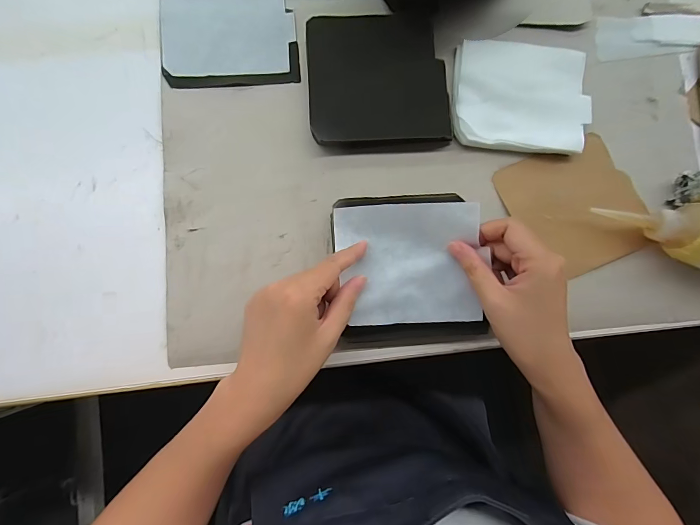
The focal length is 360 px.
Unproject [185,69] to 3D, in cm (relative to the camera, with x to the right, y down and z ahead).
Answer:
(-16.5, -19.3, 35.8)

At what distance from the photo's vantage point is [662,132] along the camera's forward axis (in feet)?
1.224

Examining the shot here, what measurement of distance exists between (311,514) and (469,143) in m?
0.349

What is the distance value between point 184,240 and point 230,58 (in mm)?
191

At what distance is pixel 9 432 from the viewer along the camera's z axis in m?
0.740

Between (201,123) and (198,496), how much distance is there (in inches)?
13.09

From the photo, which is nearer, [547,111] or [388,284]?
[388,284]

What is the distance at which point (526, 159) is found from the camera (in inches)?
14.49

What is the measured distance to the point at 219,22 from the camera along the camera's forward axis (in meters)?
0.365

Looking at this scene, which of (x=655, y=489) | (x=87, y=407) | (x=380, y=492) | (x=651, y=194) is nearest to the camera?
(x=380, y=492)

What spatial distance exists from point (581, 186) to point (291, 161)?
291 mm

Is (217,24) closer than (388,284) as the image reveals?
No

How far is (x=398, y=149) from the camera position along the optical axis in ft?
1.195

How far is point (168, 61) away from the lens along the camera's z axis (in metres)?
0.358

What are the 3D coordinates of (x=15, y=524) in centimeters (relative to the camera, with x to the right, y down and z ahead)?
(-67.2, 52.7, 72.0)

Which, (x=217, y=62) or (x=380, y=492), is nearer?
(x=380, y=492)

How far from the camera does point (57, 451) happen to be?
79.9 centimetres

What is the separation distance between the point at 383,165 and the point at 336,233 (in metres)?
0.091

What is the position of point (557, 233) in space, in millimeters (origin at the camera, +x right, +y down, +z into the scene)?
(205, -29, 354)

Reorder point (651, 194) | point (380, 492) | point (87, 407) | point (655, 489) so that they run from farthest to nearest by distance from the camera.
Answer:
1. point (87, 407)
2. point (651, 194)
3. point (655, 489)
4. point (380, 492)

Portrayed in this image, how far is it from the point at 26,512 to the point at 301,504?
84.4cm

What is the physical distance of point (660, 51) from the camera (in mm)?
374

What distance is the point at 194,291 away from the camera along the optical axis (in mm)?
335
